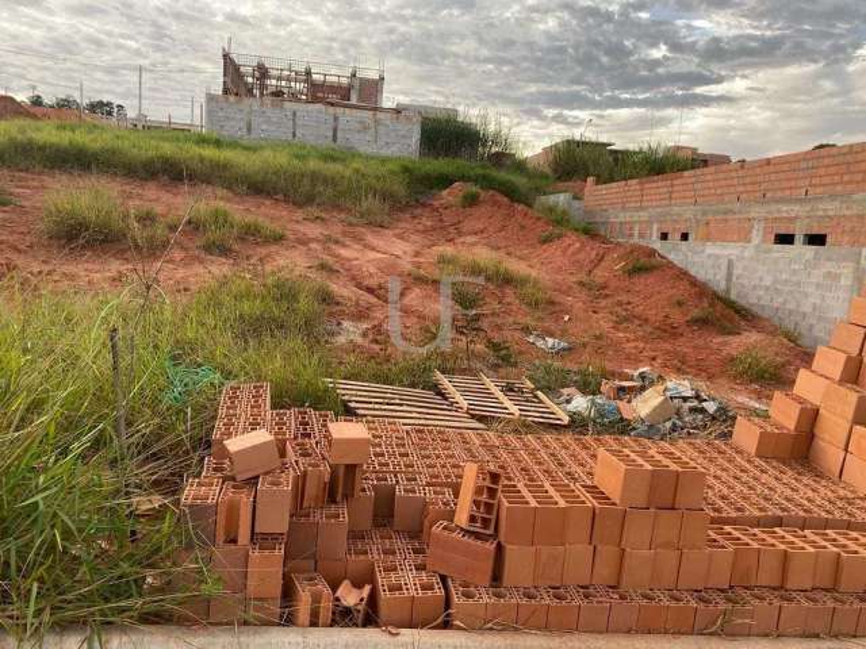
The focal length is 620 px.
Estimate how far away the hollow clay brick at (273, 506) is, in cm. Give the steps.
Endpoints: (275, 471), (272, 535)
True size: about 27.1 cm
Size in the image = sqrt((275 - 272)^2 + (535 - 471)^2) = 64 px
Distance from the camera = focal length * true size / size in the image = 620 * 27.1 / 64 = 262.5 cm
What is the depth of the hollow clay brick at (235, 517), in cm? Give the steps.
Endpoints: (237, 482), (232, 544)
True size: about 26.1 cm
Size in the image = sqrt((237 - 232)^2 + (544 - 482)^2) = 62 px
Distance from the camera = focal length * true size / size in the image = 620 * 26.1 / 62 = 261.0 cm
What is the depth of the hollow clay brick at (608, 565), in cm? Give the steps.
Endpoints: (607, 545), (607, 586)
True size: about 18.4 cm
Size in the image = 586 - 545 = 41 px
Distance from the camera = focal length * true size / size in the image = 620 * 18.4 / 41 = 278.2 cm
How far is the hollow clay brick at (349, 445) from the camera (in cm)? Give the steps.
Endpoints: (349, 421), (349, 464)
True size: about 20.9 cm
Size in the image = 464 - 421 = 43 px
Distance from the camera = focal length * true size / size in the image = 620 * 20.9 / 43 = 301.3 cm
